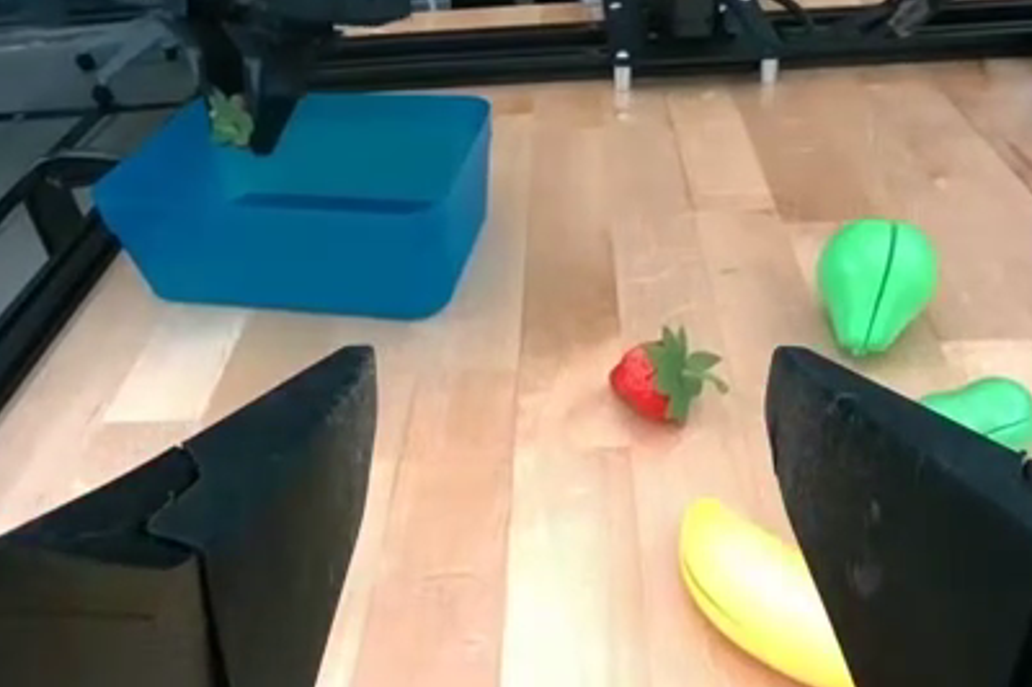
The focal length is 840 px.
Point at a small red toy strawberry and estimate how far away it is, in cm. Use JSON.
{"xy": [661, 373], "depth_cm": 33.3}
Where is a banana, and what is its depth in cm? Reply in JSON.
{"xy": [746, 579], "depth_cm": 25.6}
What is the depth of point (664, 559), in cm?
29.3
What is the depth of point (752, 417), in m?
0.34
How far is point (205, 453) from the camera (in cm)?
7.3
